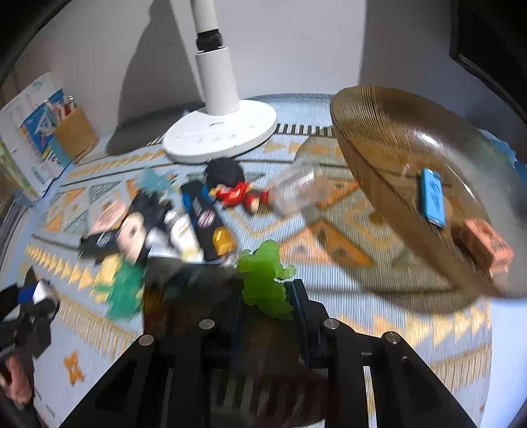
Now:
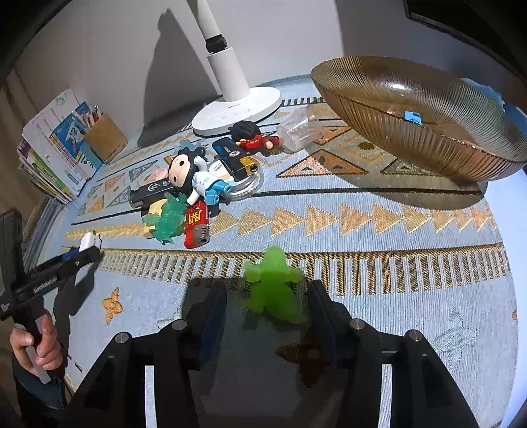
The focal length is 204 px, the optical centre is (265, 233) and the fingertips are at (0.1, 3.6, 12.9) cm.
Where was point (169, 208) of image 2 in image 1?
[122, 280]
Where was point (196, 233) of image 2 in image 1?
[155, 325]
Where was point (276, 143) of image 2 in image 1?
[265, 200]
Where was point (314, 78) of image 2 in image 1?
[331, 114]
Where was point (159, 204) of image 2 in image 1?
[112, 268]
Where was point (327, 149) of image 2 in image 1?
[329, 219]
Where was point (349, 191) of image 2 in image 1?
[351, 293]
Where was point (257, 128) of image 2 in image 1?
[240, 172]
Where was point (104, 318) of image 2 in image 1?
[67, 377]
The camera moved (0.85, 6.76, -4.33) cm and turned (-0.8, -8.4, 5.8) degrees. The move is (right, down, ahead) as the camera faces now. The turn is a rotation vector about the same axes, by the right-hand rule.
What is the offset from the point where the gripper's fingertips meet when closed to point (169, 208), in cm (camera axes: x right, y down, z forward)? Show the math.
Match in image 1: (122, 280)
Lens distortion: too large to triangulate
Estimated depth ≈ 18.2 cm
Right of the camera ≈ -9.4 cm
Down from the camera ≈ -2.5 cm
Offset = (right, down, depth) − fingertips = (-9.4, -2.5, 18.2) − (0.1, 3.6, 12.9) = (-9.5, -6.1, 5.3) cm
Between the fingers? no
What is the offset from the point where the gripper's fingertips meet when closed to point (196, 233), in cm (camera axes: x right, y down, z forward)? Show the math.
Match in image 1: (155, 325)
Lens distortion: too large to triangulate
Estimated depth ≈ 16.3 cm
Right of the camera ≈ -5.8 cm
Down from the camera ≈ 0.0 cm
Offset = (right, down, depth) − fingertips = (-5.8, 0.0, 16.3) − (0.1, 3.6, 12.9) = (-5.9, -3.6, 3.4) cm
Between the fingers? no
